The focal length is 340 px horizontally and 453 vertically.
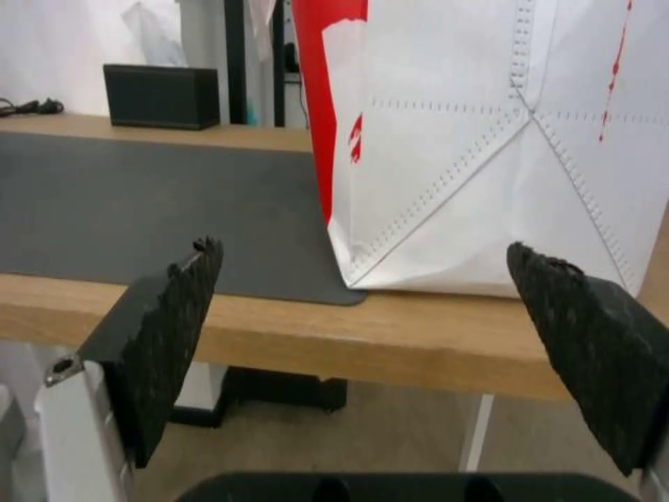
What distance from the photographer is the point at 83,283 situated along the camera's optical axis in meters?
0.27

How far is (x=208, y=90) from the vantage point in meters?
0.78

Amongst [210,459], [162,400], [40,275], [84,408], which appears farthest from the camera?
[210,459]

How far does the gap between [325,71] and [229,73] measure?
0.83 m

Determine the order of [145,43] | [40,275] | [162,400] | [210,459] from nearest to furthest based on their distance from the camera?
[162,400] < [40,275] < [145,43] < [210,459]

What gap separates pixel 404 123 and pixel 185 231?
24.1 cm

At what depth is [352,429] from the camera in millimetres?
1211

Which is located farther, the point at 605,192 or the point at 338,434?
the point at 338,434

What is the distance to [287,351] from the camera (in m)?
0.22

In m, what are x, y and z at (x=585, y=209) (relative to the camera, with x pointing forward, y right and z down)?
(0.208, 0.154, -0.019)

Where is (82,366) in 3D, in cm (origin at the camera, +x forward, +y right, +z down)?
(7.4, -5.6, 1.9)

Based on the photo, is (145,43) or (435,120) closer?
(435,120)

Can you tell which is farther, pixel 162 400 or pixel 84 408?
pixel 162 400

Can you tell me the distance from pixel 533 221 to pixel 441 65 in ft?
0.30

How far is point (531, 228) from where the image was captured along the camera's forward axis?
21.4 cm

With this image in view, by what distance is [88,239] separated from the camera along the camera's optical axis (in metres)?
0.32

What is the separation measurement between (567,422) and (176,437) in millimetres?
1396

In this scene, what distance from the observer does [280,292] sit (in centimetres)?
25.3

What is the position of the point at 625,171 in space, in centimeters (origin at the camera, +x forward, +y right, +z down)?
(20.2, 17.4, -3.6)

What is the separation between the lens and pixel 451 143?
207mm

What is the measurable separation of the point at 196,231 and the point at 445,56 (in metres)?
0.26

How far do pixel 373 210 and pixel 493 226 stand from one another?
0.253 ft

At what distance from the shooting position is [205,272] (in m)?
0.12
